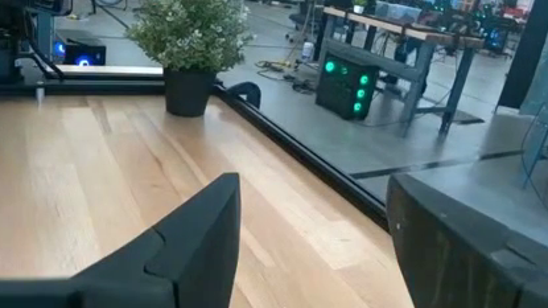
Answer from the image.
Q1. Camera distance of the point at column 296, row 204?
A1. Roughly 19.7 in

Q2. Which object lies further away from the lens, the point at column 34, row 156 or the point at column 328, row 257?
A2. The point at column 34, row 156

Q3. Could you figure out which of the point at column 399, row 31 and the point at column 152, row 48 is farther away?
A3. The point at column 399, row 31

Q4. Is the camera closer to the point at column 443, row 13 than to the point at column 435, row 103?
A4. Yes

